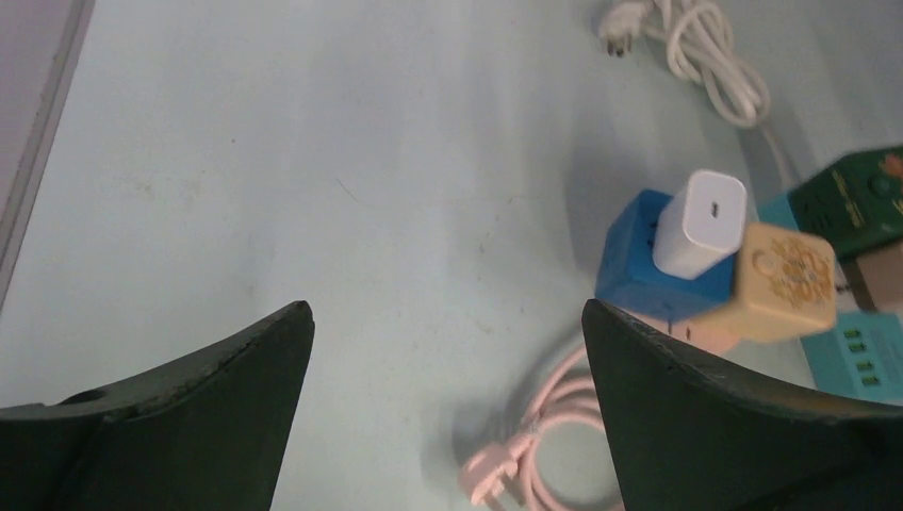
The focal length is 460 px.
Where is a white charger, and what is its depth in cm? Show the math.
Position in the image: (704, 215)
Edges: (690, 279), (712, 170)
Size in the image = √((712 - 690)² + (279 - 170)²) = 111 px
Real size ≈ 5.8 cm
Distance from the camera = focal length · real size / size in the image = 460 · 5.8 / 111 = 24.0 cm
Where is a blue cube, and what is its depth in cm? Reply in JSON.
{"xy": [641, 290], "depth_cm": 26.5}
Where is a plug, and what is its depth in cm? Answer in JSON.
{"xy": [622, 21], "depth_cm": 39.9}
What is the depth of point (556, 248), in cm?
35.2
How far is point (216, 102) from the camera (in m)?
0.385
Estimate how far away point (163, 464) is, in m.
0.073
